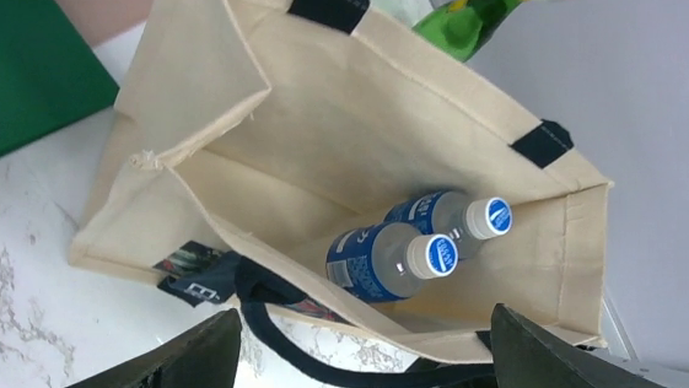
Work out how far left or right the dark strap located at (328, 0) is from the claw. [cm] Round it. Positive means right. -2
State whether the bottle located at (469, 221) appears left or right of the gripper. right
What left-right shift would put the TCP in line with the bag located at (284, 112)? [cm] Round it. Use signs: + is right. -6
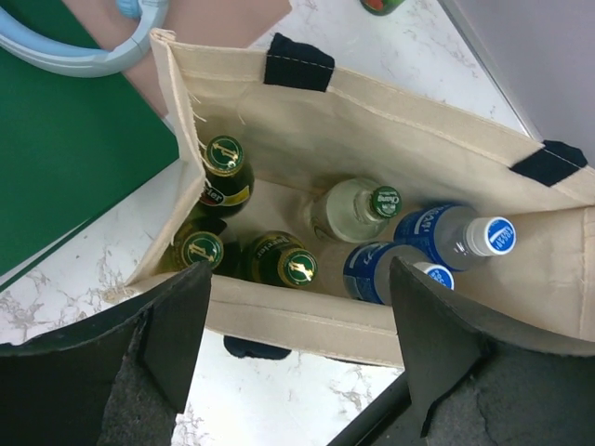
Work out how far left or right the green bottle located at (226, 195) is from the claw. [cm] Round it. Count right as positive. -6
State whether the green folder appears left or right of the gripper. left
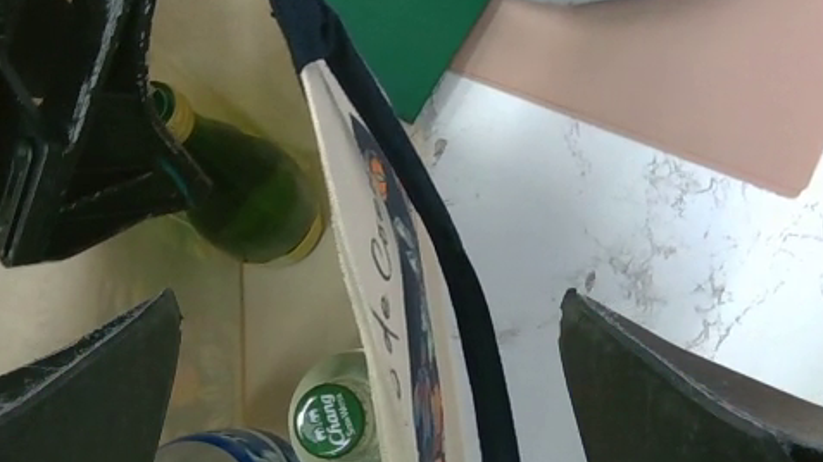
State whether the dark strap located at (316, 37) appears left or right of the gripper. left
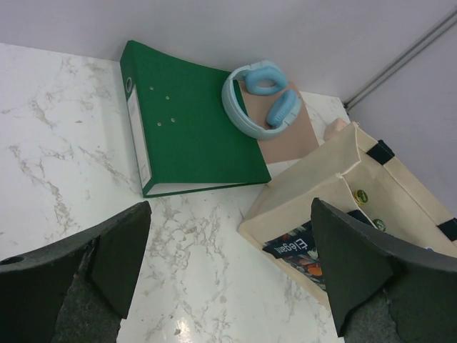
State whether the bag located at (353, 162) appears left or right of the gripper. right
